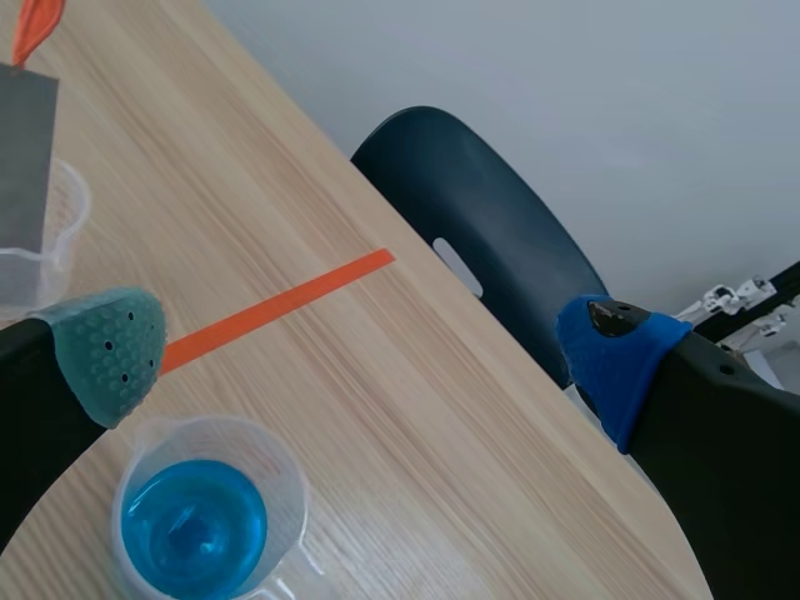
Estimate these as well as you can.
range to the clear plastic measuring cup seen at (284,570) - 31.8 centimeters
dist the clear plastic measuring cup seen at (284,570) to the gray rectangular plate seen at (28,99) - 33.7 centimeters
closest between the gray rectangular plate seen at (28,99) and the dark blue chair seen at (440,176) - the gray rectangular plate
